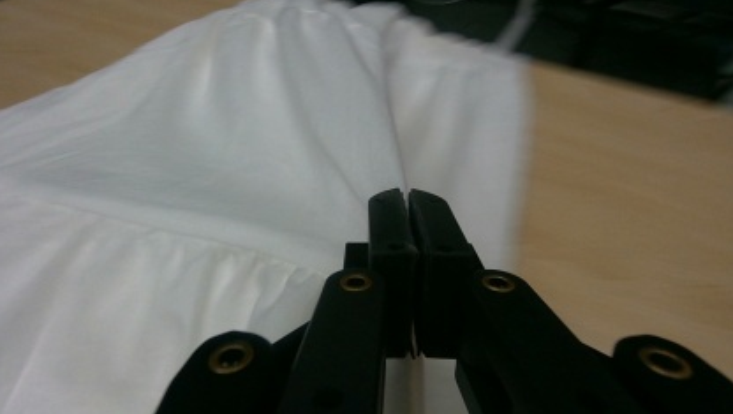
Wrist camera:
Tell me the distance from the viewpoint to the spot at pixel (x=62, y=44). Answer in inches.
14.6 inches
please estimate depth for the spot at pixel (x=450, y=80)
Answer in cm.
31.9 centimetres
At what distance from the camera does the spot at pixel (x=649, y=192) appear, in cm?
24.6 centimetres
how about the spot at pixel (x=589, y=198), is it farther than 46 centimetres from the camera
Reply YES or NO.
NO
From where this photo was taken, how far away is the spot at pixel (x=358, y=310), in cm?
6.6 centimetres
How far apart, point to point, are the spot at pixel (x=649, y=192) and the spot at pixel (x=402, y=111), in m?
0.175 metres
